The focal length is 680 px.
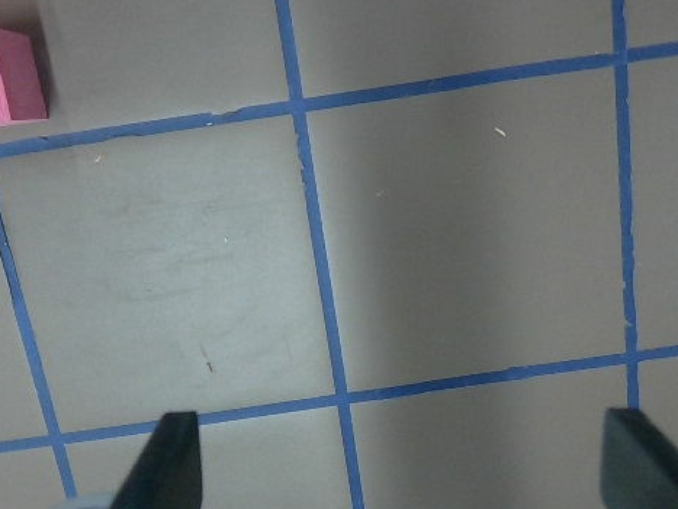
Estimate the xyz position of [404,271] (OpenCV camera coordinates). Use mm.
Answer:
(51, 14, 534)

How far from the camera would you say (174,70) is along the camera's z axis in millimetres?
496

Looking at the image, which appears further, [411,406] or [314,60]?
[411,406]

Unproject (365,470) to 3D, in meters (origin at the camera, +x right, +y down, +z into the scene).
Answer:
(0.022, 0.184, 0.577)

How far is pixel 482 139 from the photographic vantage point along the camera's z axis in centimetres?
50.9

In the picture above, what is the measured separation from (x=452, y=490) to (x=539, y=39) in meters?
0.374

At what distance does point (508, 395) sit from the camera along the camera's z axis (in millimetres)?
560

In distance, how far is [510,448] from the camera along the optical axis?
572 mm

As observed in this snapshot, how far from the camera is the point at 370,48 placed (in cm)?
49.3

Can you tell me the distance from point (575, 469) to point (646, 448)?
501 mm

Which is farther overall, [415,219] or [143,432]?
[143,432]

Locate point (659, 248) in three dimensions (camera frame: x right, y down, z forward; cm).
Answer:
(25.2, -0.5, 52.9)

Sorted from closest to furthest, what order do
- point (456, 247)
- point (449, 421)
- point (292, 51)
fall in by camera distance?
point (292, 51) < point (456, 247) < point (449, 421)

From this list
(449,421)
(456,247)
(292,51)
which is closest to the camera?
(292,51)

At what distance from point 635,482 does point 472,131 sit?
0.407m

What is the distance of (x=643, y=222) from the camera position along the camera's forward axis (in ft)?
1.720

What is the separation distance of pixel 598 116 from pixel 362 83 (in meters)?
0.179

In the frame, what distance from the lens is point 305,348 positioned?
0.550 m

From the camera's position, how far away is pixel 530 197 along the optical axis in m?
0.519

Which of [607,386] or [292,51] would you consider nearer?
[292,51]

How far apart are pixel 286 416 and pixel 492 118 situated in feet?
0.953

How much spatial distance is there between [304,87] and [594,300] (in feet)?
0.928

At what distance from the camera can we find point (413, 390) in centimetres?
55.9
